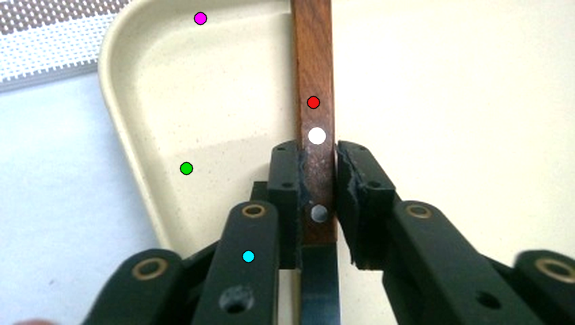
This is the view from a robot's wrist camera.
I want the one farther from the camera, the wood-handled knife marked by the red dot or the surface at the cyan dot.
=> Probably the wood-handled knife marked by the red dot.
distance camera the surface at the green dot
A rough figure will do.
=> Around 10 centimeters.
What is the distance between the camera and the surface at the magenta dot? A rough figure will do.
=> Close to 11 centimeters.
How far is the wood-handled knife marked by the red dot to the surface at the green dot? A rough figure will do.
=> Straight line: 5 centimeters.
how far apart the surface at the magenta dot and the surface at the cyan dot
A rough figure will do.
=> Around 9 centimeters, point to point.
